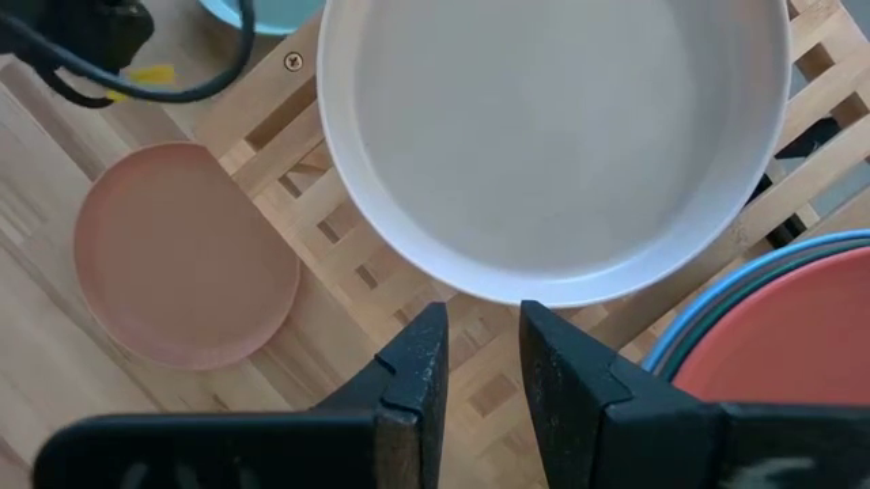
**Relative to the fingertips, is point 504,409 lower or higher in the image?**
lower

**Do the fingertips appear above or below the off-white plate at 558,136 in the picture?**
below

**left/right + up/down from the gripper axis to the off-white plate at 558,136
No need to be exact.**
right: 0.04 m, then up: 0.03 m

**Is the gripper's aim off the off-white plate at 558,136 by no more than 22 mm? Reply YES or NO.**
NO

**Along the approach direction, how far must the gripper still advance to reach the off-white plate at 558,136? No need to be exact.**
around 0.11 m

